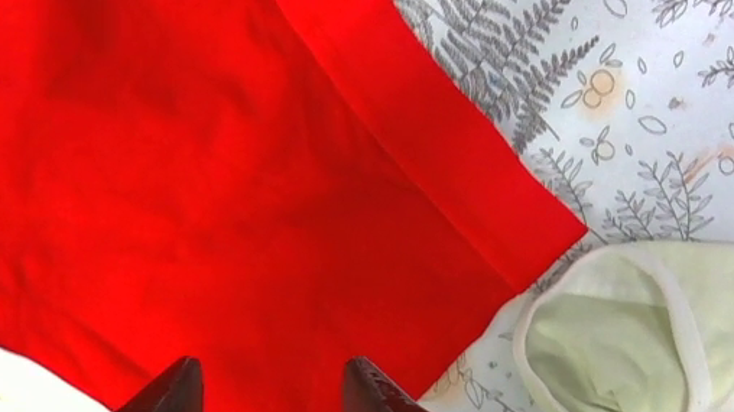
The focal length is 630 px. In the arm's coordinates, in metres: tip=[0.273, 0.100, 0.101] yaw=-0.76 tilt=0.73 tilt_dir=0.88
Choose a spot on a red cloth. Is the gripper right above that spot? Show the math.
Red cloth: at (152, 135)
Where the gripper would land: (288, 305)
Error right in the picture ≈ -0.049 m
Error up in the picture ≈ 0.063 m
Picture right, in the arm's axes = (cos(yaw), sin(yaw)) = (cos(-0.76), sin(-0.76)) = (0.725, -0.689)
Picture up, in the arm's axes = (-sin(yaw), cos(yaw)) = (0.689, 0.725)
Move = error right × picture right + error up × picture up = -0.049 × (0.725, -0.689) + 0.063 × (0.689, 0.725) = (0.008, 0.079) m
Target = tip + move = (0.273, 0.100) + (0.008, 0.079) = (0.281, 0.179) m
Length of the move = √(0.008² + 0.079²) = 0.079 m
Lined up (within 0.02 m)? 0.079 ≥ 0.02, so no
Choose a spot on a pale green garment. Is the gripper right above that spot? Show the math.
Pale green garment: at (700, 344)
Where the gripper would land: (288, 305)
Error right in the picture ≈ 0.147 m
Error up in the picture ≈ -0.011 m
Picture right, in the arm's axes = (cos(yaw), sin(yaw)) = (cos(-0.76), sin(-0.76)) = (0.725, -0.689)
Picture up, in the arm's axes = (-sin(yaw), cos(yaw)) = (0.689, 0.725)
Move = error right × picture right + error up × picture up = 0.147 × (0.725, -0.689) + (-0.011) × (0.689, 0.725) = (0.099, -0.109) m
Target = tip + move = (0.273, 0.100) + (0.099, -0.109) = (0.372, -0.009) m
Length of the move = √(0.099² + (-0.109)²) = 0.147 m
Lined up (within 0.02 m)? 0.147 ≥ 0.02, so no
